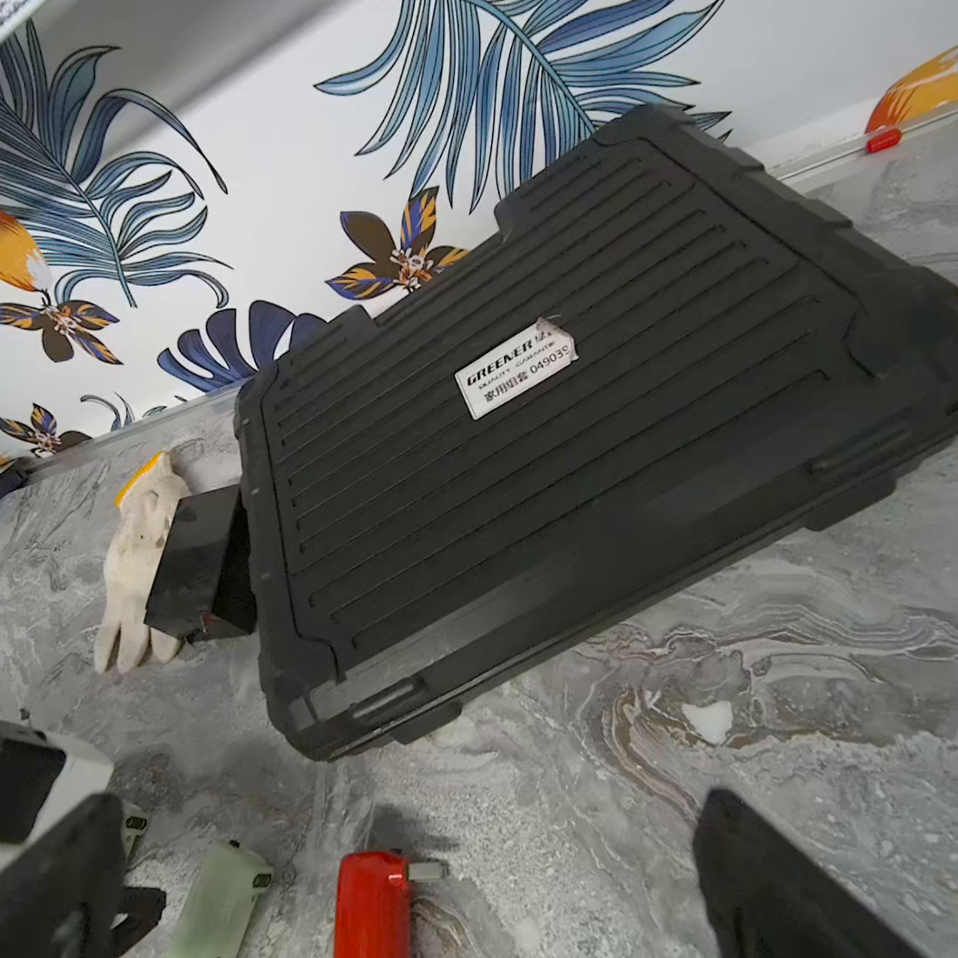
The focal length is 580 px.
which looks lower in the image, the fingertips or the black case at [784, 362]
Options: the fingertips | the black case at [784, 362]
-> the fingertips
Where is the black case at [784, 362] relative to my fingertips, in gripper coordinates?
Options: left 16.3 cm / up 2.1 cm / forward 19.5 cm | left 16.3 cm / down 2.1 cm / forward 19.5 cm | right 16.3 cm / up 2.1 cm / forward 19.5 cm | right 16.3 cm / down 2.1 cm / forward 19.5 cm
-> right 16.3 cm / up 2.1 cm / forward 19.5 cm
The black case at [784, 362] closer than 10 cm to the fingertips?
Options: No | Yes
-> No
